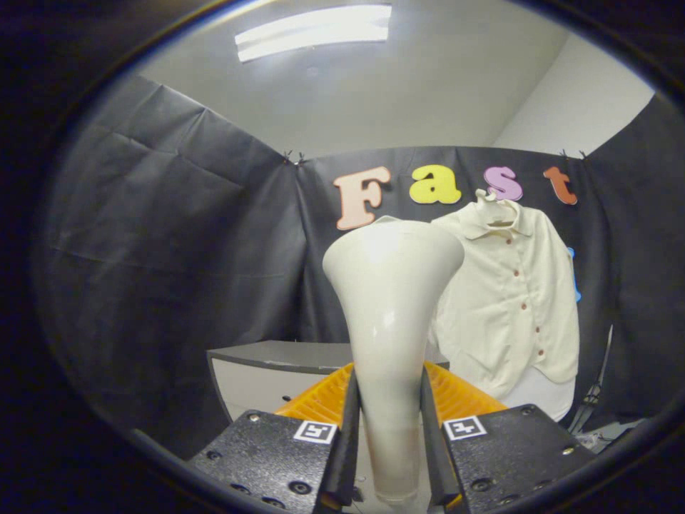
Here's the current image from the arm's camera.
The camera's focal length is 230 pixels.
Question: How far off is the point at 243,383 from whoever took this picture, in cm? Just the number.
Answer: 39.1

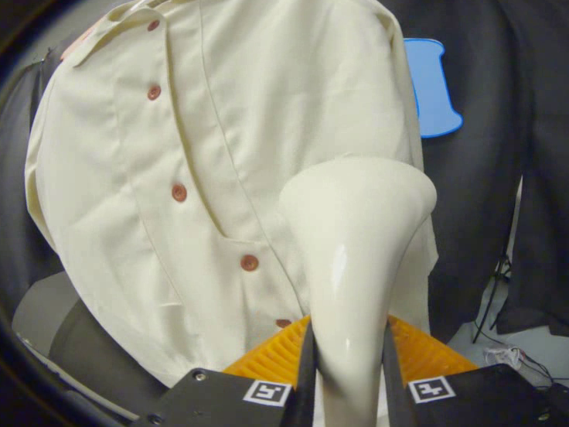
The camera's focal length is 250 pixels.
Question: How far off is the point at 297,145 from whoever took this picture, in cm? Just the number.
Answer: 18.8

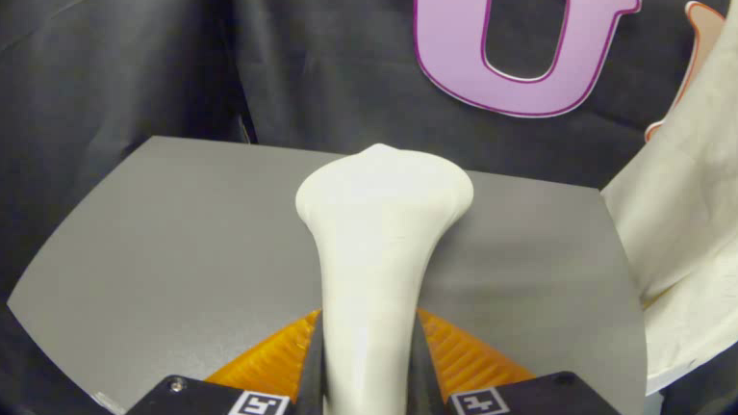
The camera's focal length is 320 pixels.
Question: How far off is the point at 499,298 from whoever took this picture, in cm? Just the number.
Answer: 19.1

